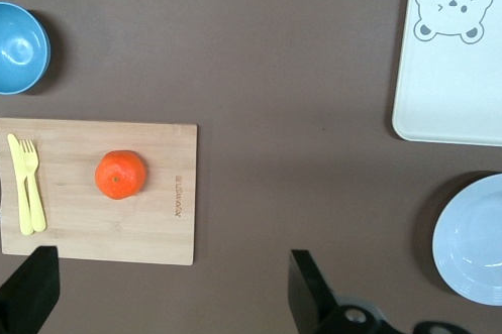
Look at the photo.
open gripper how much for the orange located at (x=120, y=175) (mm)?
Maybe 79 mm.

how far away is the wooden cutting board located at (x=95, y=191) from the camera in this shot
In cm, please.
It's about 64.2 cm away.

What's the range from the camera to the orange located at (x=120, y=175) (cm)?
Roughly 57.5 cm from the viewpoint.

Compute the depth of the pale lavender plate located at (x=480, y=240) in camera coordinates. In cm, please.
It's about 63.0 cm away.

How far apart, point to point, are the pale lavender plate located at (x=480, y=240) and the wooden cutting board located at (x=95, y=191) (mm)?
Approximately 632 mm.

